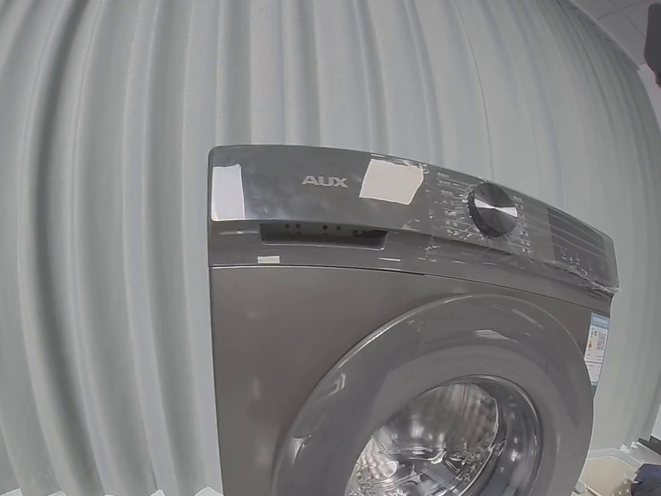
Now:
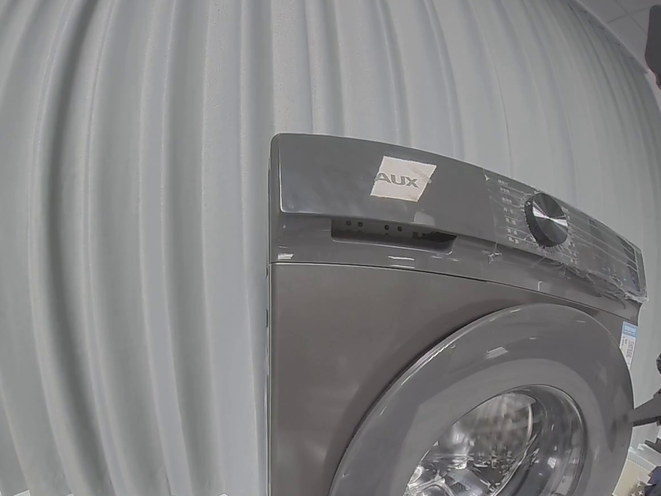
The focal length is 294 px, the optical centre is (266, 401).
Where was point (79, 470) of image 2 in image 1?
[67, 466]
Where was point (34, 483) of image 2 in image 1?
[24, 481]
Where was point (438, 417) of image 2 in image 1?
[377, 408]
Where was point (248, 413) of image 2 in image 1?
hidden
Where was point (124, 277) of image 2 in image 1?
[107, 280]
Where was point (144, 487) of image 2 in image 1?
[131, 482]
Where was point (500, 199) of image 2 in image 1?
[439, 191]
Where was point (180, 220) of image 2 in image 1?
[159, 224]
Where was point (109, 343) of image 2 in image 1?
[93, 344]
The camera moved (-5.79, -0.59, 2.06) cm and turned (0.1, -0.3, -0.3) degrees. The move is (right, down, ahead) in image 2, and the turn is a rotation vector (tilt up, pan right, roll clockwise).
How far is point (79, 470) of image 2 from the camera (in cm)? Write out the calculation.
Match in image 1: (67, 466)
Lens distortion: too large to triangulate
Estimated depth ≈ 84.9 cm
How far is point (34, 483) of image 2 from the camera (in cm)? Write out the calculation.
Match in image 1: (24, 481)
Lens distortion: too large to triangulate
Estimated depth ≈ 87.0 cm
